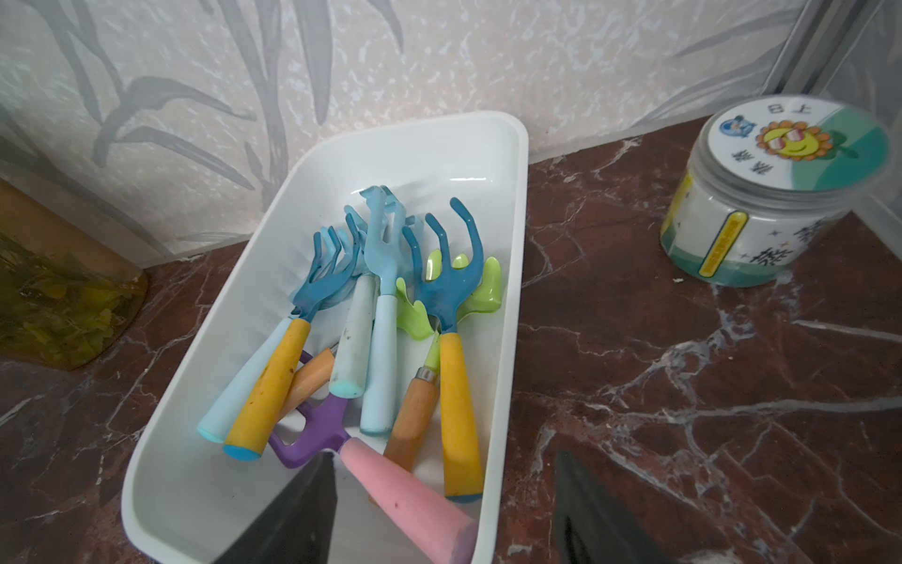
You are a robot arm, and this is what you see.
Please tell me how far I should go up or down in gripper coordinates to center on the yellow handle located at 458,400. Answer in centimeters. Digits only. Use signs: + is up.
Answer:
-7.5
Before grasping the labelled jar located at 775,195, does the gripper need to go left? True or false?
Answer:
false
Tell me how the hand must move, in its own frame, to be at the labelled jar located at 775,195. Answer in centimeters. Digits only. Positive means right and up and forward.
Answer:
[18.1, 5.1, 11.3]
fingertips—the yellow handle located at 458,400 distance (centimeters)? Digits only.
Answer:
12.4
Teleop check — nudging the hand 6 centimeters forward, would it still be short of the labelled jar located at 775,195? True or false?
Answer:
true
